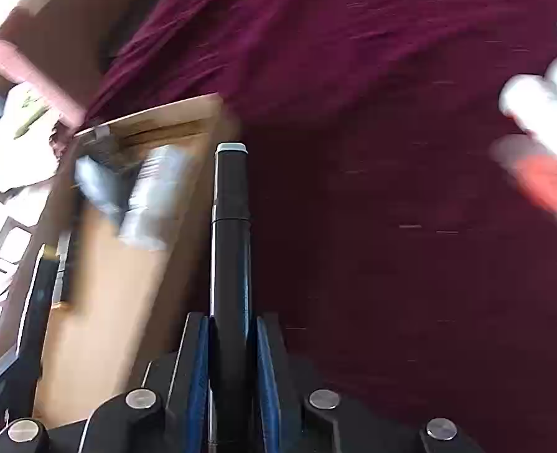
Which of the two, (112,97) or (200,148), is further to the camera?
(112,97)

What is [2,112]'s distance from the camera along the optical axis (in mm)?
2485

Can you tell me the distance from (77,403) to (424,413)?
0.256 m

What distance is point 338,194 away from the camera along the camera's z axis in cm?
23.8

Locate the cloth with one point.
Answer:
[404,171]

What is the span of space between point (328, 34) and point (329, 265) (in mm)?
213

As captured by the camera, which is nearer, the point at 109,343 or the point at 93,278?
the point at 109,343

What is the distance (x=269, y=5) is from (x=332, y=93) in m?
0.179

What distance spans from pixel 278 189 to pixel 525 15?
24.6 cm

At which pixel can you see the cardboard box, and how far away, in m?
(99, 283), 0.303 m

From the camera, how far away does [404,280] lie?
0.641 feet

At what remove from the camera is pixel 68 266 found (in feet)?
1.069

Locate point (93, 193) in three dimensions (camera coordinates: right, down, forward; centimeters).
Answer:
(-16.5, -3.0, 31.6)

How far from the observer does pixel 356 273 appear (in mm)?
210

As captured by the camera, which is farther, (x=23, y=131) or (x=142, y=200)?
(x=23, y=131)

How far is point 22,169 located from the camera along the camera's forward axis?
180.1 cm

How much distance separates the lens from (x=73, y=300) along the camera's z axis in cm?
31.2

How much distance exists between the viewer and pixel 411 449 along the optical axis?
6.9 cm

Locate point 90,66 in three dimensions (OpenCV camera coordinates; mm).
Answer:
(-694, -612, 1239)
